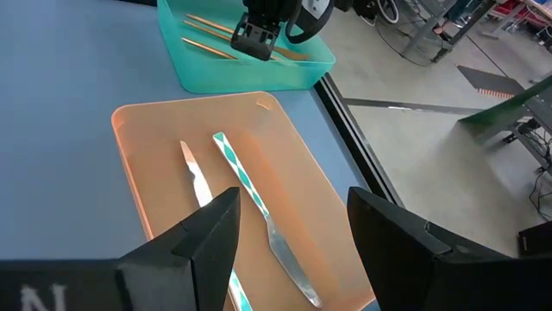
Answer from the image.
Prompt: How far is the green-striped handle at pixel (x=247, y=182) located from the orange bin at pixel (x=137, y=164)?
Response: About 12.1 cm

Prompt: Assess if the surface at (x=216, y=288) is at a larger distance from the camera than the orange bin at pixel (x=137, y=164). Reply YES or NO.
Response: NO

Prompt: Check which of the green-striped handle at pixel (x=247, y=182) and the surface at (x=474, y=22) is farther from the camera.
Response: The surface at (x=474, y=22)

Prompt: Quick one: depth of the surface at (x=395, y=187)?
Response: About 169.5 cm

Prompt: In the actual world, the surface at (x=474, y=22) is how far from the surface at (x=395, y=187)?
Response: About 223.8 cm

